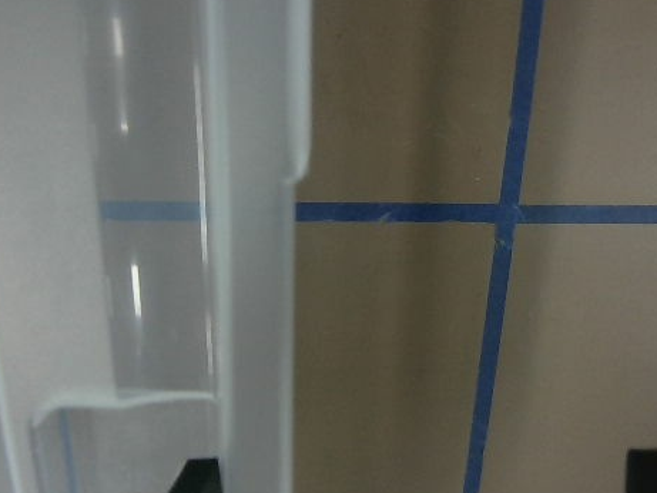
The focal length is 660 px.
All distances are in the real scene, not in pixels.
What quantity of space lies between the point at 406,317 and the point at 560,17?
165 mm

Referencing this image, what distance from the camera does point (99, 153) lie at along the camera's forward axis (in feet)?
1.014

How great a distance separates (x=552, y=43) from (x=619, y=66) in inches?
1.39

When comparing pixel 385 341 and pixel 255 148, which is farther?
pixel 385 341

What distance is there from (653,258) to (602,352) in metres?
0.060

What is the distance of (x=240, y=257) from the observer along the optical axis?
0.332m

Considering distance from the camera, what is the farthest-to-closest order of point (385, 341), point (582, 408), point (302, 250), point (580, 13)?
1. point (582, 408)
2. point (385, 341)
3. point (302, 250)
4. point (580, 13)

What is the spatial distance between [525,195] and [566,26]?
0.082m

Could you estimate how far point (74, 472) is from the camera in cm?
37.9

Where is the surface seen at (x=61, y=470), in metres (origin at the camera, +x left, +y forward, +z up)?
(0.146, 0.378, -0.124)

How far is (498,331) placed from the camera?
1.163 ft

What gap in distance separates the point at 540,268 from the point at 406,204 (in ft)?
0.265

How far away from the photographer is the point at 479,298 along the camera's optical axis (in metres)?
0.346

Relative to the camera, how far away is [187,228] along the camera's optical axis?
0.325 meters

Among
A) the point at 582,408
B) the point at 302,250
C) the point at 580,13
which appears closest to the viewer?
the point at 580,13

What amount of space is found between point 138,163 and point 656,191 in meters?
0.254

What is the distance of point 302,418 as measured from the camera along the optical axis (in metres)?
0.371

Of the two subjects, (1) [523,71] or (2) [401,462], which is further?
(2) [401,462]

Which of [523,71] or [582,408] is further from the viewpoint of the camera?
[582,408]

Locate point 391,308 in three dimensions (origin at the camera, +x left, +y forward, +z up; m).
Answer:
(-0.033, 0.347, -0.032)

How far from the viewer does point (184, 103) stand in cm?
30.2

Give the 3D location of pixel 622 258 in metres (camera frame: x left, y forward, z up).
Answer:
(-0.154, 0.340, -0.006)

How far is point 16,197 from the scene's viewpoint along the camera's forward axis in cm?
31.6
